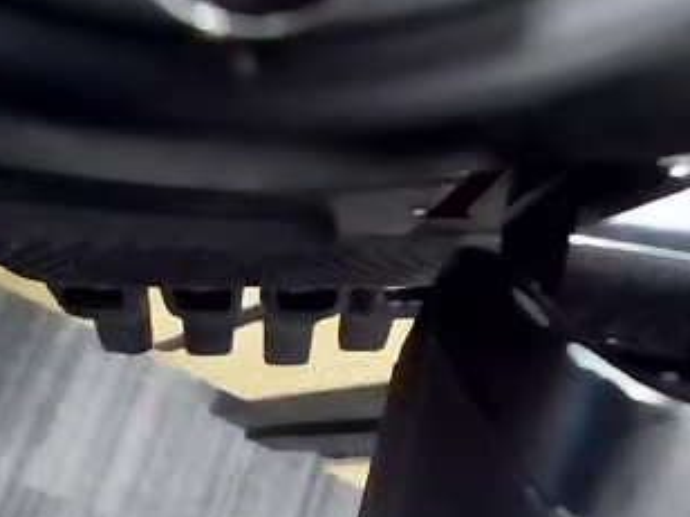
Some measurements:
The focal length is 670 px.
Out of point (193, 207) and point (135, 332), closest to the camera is point (193, 207).
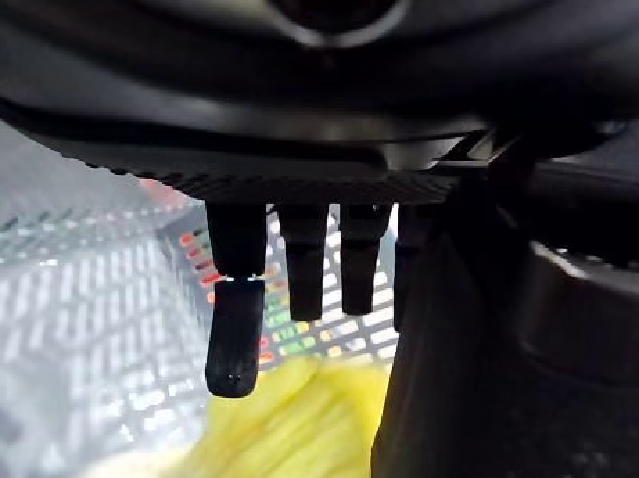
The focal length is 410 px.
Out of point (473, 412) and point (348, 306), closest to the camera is point (473, 412).
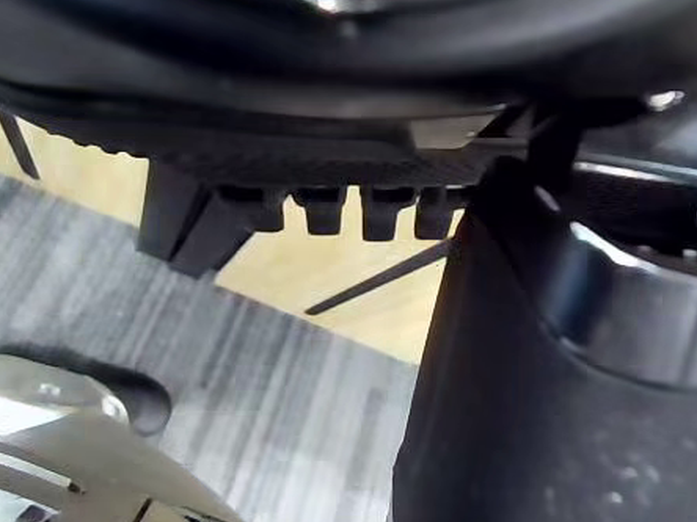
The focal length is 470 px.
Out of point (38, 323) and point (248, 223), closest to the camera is point (248, 223).
